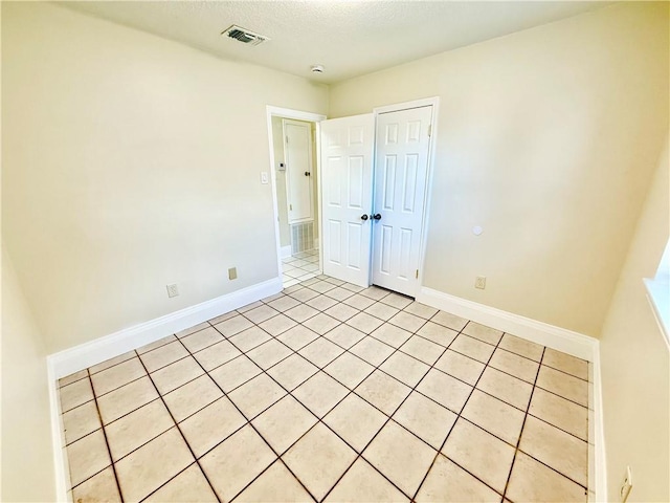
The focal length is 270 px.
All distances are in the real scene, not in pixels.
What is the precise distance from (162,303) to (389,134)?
2707 mm

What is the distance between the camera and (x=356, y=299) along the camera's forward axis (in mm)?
3107

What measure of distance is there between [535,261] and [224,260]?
9.14 feet

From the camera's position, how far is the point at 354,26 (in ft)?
6.28

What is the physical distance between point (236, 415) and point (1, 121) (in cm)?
218

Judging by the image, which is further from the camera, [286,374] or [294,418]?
[286,374]

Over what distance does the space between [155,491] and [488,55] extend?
3445mm

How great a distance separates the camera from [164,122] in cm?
216

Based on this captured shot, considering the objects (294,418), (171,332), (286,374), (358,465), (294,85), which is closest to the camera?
(358,465)

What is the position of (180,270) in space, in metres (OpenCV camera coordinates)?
(-1.39, 0.17, 2.46)

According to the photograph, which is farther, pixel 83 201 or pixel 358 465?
pixel 83 201

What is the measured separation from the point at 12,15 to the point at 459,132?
3.05 metres

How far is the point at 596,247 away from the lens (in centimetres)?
196

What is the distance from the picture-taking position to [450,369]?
202 cm

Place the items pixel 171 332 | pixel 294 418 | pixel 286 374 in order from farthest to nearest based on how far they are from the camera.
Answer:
pixel 171 332
pixel 286 374
pixel 294 418

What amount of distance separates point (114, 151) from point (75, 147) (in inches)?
8.0

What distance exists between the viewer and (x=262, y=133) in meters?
2.77

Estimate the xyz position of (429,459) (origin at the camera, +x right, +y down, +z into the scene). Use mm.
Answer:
(483, 1059, 1397)

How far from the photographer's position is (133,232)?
2.14 m

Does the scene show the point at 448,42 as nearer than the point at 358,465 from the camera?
No

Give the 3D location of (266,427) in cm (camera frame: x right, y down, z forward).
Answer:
(-39, 101, 158)

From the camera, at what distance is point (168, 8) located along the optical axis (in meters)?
1.70

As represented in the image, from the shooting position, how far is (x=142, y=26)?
190 cm
